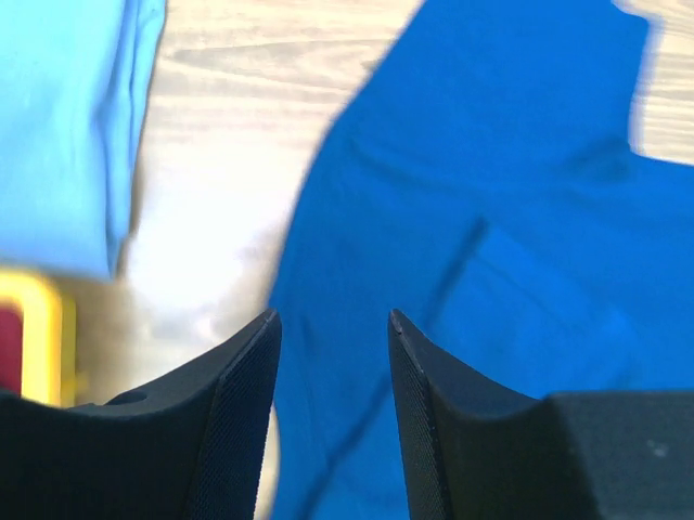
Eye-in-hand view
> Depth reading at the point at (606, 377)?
Depth: 31.0 cm.
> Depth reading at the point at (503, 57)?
Depth: 28.9 cm.
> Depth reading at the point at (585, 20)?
Depth: 29.8 cm.
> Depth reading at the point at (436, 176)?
Depth: 28.3 cm.
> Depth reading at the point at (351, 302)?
Depth: 27.5 cm.
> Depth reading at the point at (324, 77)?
Depth: 27.3 cm.
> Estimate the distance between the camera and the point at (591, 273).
The depth is 30.7 cm.
